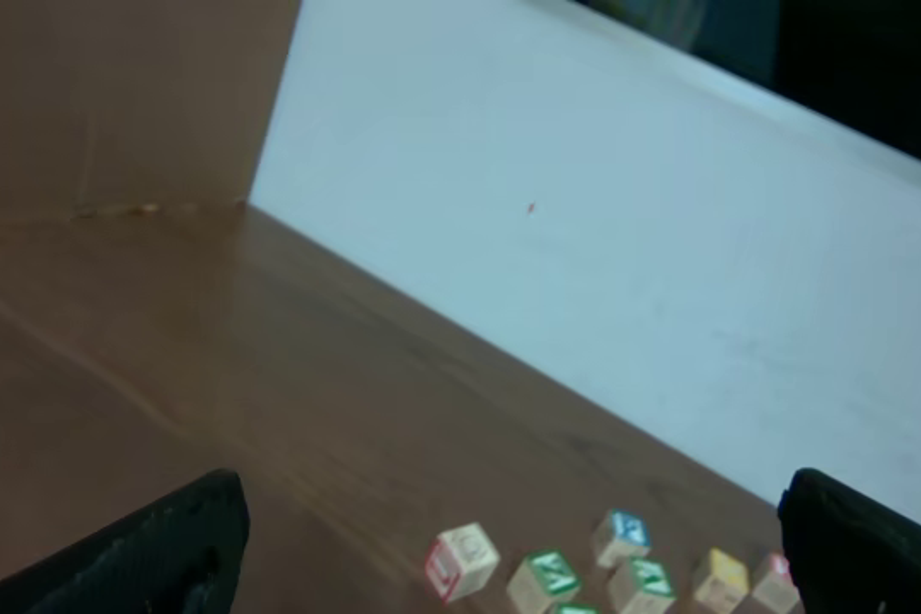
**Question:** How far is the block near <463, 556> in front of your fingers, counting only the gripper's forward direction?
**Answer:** about 16.1 cm

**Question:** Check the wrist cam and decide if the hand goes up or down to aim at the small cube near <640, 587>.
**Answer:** down

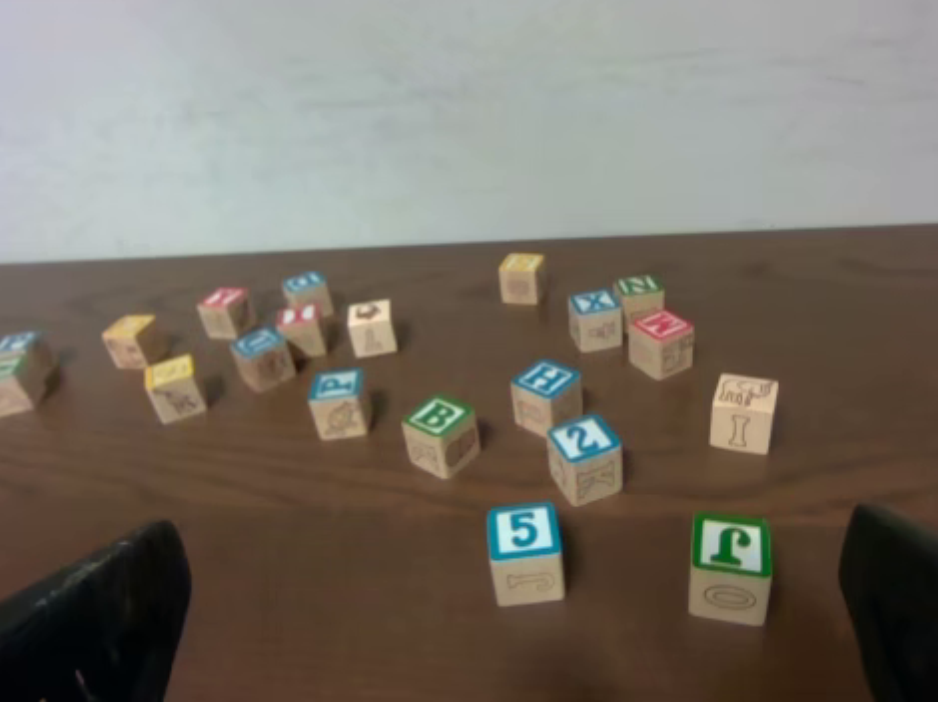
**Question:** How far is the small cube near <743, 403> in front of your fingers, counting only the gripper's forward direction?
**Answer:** about 21.7 cm

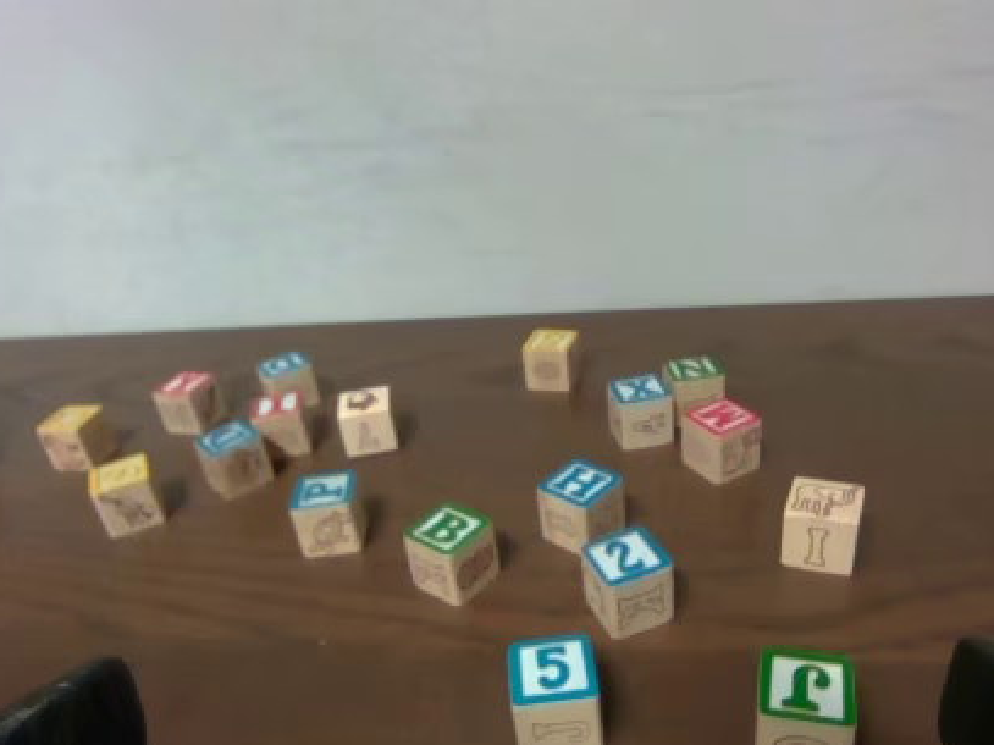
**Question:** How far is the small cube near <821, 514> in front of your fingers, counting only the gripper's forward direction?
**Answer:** about 21.7 cm

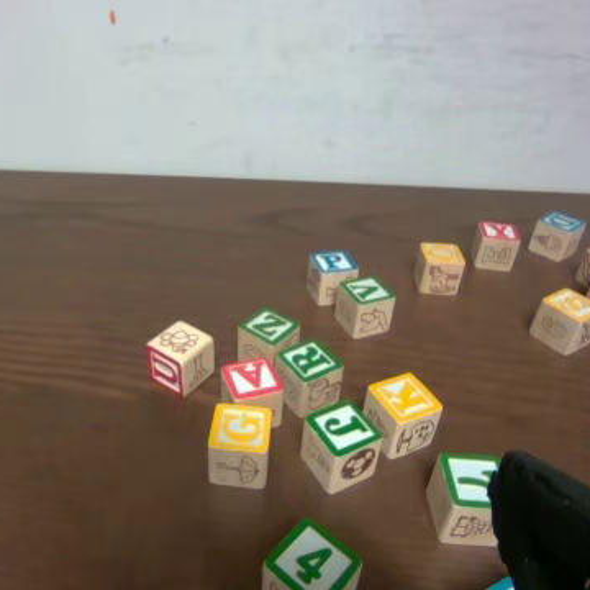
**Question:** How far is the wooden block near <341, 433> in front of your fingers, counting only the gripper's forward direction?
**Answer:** about 14.0 cm

